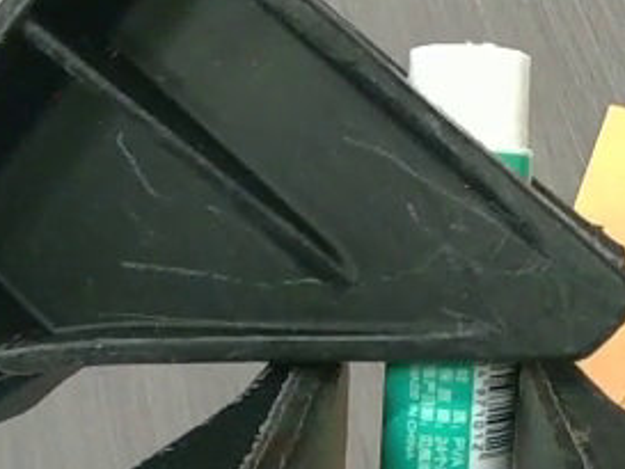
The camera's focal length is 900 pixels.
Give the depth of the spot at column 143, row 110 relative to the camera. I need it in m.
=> 0.115
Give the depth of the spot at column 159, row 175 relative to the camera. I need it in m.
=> 0.120
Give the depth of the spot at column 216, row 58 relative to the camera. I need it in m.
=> 0.117
